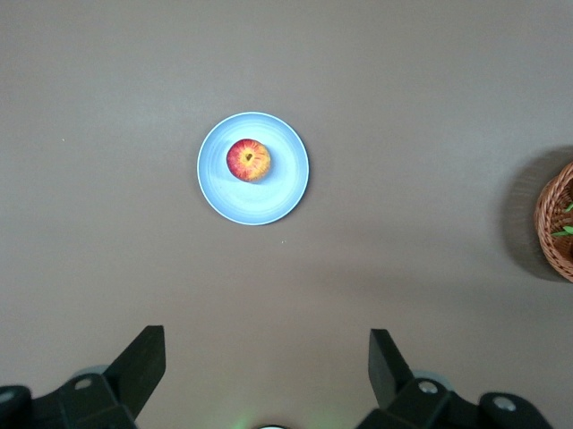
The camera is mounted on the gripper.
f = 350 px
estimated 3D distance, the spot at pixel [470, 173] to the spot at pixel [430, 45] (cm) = 23.7
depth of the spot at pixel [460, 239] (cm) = 63.7
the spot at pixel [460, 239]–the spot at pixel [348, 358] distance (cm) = 31.1
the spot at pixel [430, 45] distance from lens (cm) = 59.8
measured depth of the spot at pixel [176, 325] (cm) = 68.6
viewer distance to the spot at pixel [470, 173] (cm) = 62.2
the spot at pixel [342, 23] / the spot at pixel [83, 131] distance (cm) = 51.2
